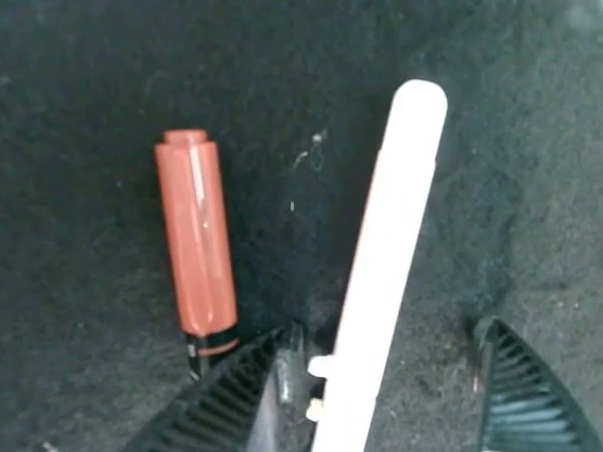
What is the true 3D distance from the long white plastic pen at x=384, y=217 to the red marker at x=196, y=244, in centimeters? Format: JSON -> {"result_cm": 4.1}
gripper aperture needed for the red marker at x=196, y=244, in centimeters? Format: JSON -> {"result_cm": 1.3}
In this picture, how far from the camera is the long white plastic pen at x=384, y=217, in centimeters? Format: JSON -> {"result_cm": 10.9}
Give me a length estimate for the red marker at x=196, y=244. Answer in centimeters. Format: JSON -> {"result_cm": 5.1}
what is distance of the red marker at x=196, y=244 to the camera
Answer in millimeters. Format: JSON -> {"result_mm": 106}
